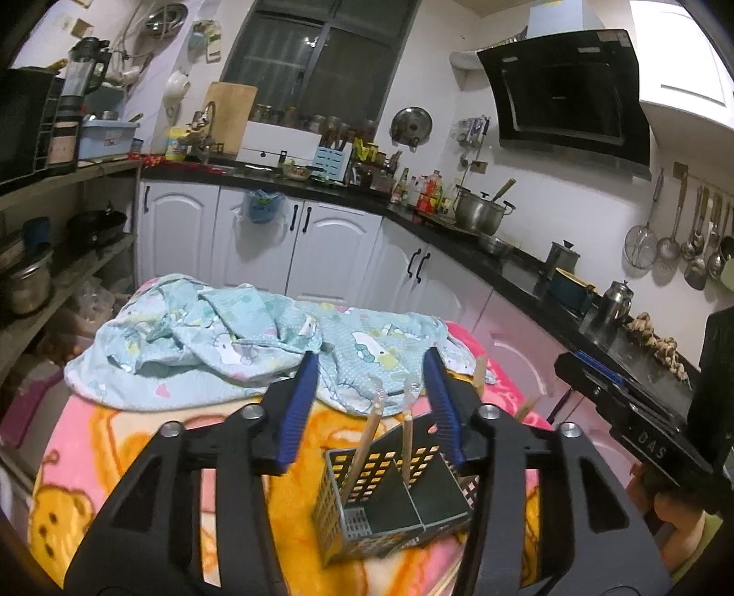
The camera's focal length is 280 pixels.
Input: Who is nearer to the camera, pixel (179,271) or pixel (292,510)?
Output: Pixel (292,510) is closer to the camera.
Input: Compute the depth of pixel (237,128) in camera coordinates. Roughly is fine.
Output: Roughly 1395 mm.
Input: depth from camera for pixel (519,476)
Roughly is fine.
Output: Roughly 49 mm from the viewpoint.
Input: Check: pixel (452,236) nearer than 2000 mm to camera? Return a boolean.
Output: true
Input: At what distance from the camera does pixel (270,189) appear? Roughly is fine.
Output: Depth: 1179 mm.
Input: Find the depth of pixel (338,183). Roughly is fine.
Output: Roughly 1700 mm.
